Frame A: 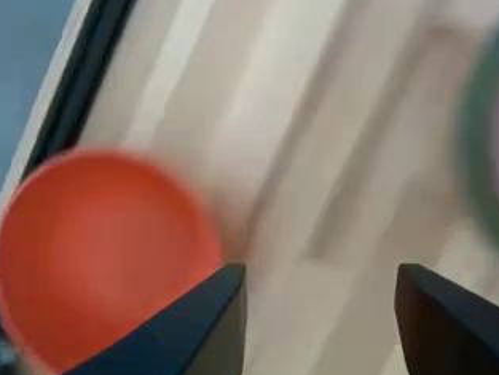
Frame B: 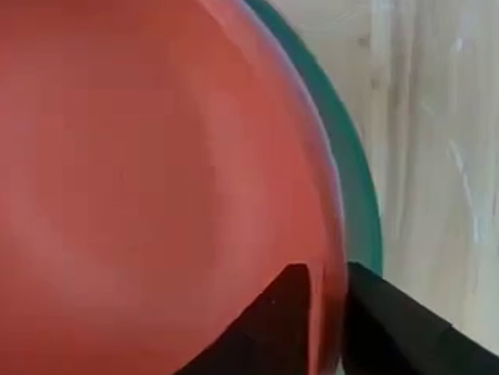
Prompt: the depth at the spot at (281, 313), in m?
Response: 0.079

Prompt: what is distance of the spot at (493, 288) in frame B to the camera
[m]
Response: 0.210

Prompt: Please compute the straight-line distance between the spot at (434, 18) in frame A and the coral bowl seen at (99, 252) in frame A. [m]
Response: 0.279

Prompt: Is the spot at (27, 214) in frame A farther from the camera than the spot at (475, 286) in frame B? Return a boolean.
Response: true

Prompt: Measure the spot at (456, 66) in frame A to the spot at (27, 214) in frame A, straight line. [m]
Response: 0.295

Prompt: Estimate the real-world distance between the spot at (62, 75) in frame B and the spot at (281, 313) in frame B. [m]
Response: 0.091

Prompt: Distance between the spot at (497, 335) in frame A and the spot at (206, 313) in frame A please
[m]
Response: 0.043

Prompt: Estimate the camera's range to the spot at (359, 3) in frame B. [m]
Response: 0.186

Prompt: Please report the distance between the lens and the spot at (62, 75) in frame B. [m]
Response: 0.135

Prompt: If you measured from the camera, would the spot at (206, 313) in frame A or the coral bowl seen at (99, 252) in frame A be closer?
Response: spot at (206, 313) in frame A

